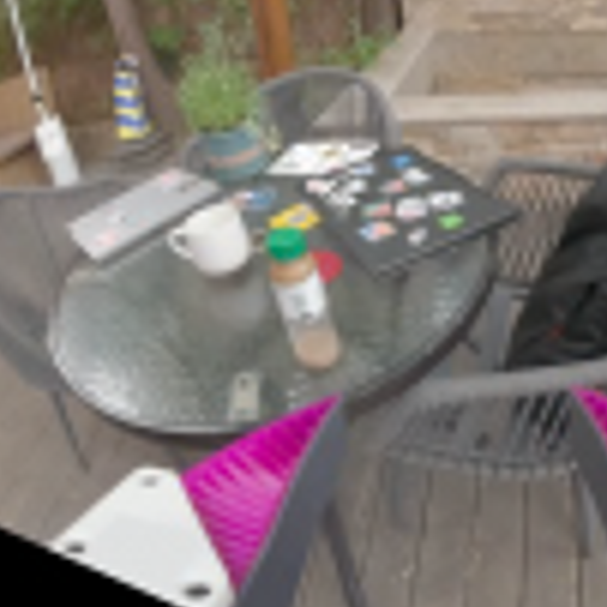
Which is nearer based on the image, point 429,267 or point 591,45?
point 429,267

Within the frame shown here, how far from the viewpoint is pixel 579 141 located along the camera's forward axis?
180.2 centimetres

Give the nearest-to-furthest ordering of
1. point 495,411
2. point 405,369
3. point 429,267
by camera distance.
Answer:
point 405,369 < point 429,267 < point 495,411

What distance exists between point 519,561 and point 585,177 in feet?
2.79

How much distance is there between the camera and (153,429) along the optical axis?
60.2cm

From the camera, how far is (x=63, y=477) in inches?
57.79

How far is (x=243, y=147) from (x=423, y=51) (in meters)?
2.27

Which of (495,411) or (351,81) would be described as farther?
(351,81)

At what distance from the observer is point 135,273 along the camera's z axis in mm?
894

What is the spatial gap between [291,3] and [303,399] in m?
3.60

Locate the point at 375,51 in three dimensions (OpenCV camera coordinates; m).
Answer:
(0.440, -1.718, 3.293)

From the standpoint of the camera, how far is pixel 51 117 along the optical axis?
11.527 feet

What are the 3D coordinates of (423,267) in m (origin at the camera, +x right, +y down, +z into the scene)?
(0.169, -0.050, 0.729)

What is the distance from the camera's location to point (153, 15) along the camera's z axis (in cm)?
384.1

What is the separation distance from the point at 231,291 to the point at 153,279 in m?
0.17

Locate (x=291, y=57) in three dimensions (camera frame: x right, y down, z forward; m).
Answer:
(-0.124, -1.410, 2.844)

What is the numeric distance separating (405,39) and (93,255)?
2.82m

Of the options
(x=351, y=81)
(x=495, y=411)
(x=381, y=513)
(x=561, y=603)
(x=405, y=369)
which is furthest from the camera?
(x=351, y=81)

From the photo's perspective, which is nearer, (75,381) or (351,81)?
(75,381)

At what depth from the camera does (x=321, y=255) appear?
0.82 m

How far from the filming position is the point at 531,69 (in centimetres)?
316.2

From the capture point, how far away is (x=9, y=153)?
3.26 metres

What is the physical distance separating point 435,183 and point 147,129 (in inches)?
123.92
